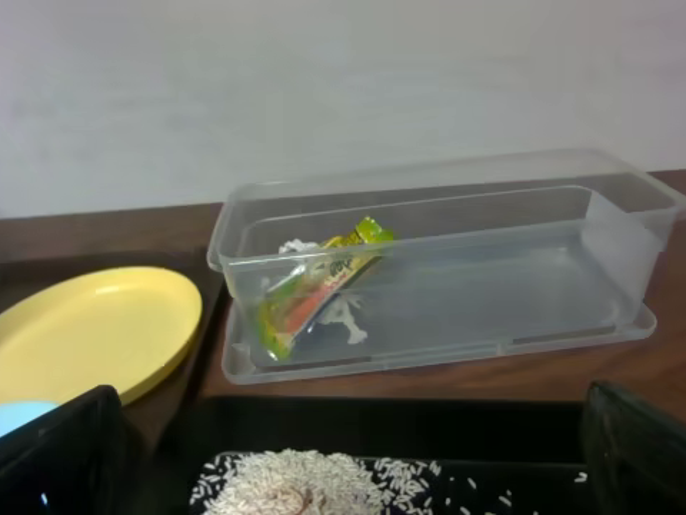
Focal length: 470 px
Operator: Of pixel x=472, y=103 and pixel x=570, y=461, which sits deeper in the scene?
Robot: pixel x=472, y=103
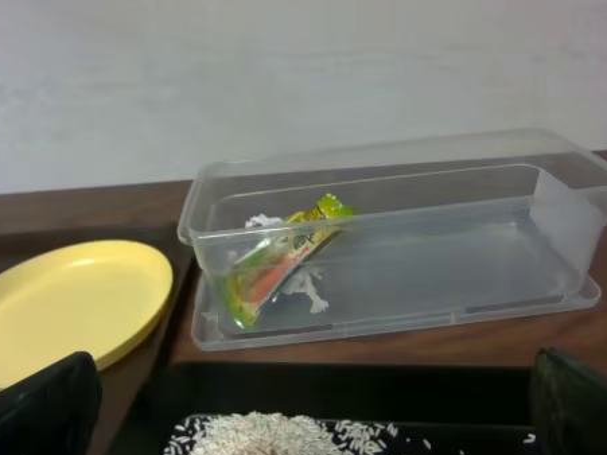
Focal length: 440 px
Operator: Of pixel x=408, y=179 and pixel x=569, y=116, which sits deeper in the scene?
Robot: pixel x=569, y=116
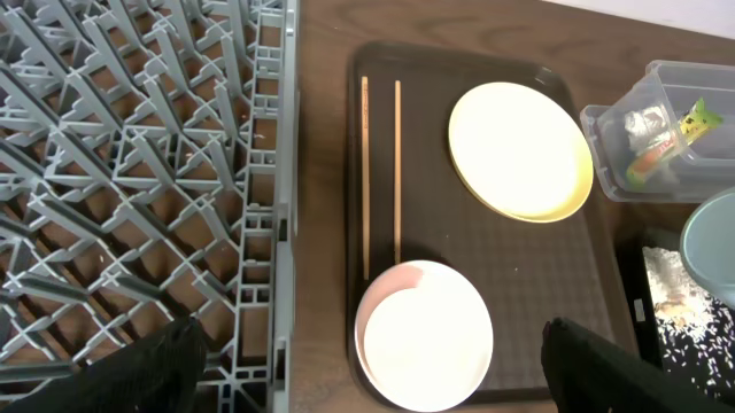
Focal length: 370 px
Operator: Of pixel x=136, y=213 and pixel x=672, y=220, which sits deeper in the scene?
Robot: pixel x=672, y=220
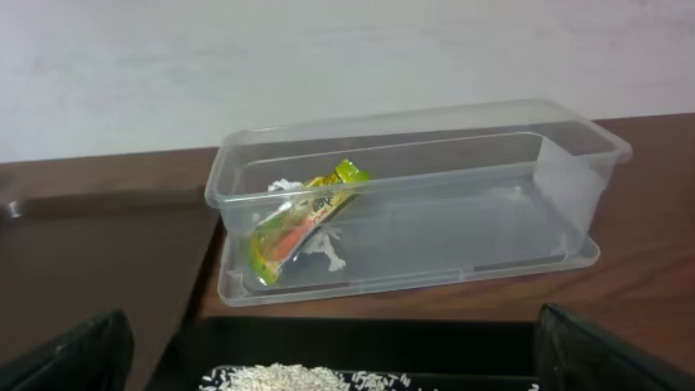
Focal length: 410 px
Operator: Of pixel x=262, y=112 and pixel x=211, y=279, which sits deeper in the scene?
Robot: pixel x=262, y=112
